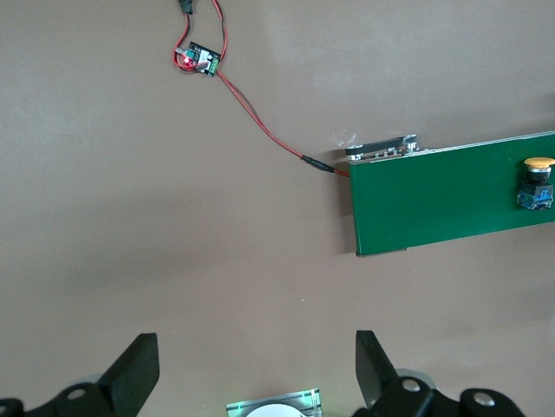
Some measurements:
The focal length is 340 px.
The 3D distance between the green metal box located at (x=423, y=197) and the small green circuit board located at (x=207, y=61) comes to 0.39 m.
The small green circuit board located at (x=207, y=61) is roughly 0.05 m across.
